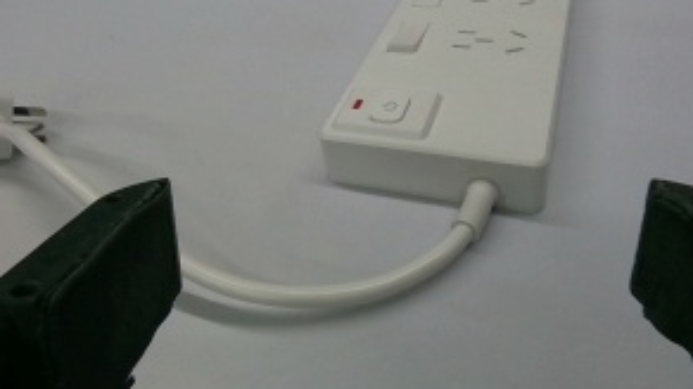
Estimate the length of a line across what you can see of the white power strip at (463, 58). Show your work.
True size ≈ 8.2 cm
Endpoints: (374, 46), (558, 72)
Size in the image = √((558 - 374)² + (72 - 46)²) = 186 px
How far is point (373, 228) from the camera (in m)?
0.194
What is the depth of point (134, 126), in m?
0.267
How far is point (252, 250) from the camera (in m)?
0.195
